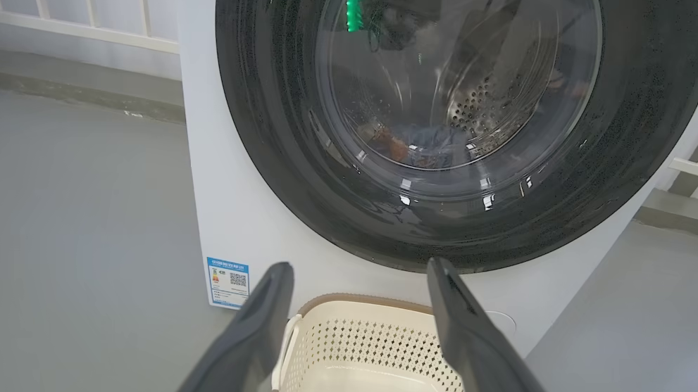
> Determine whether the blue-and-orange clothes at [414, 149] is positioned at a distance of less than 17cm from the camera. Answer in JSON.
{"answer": false}
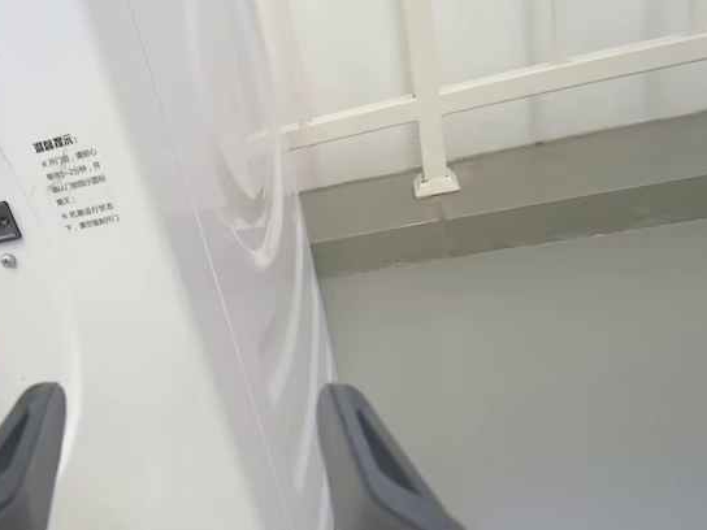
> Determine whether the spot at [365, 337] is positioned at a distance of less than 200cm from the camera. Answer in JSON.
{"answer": true}
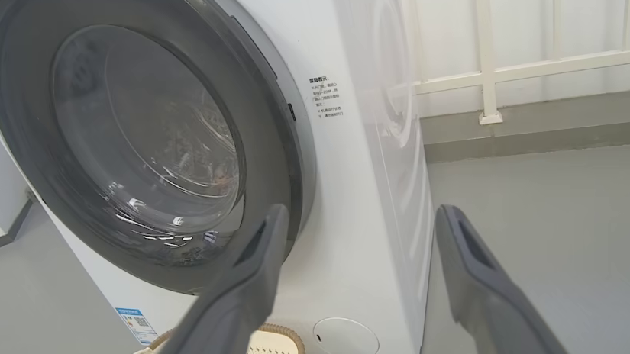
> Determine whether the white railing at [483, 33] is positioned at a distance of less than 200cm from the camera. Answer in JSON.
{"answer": true}
